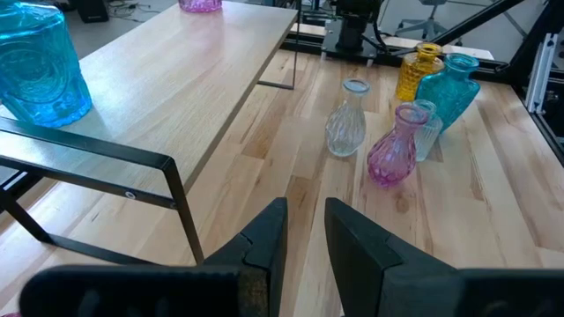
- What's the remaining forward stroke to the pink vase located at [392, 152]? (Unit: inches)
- The pink vase located at [392, 152]: 9.8 in.
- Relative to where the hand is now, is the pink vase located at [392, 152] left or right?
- That's right.
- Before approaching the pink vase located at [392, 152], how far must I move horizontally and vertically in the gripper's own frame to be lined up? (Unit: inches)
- Shift 5.0 in right and 2.3 in down.
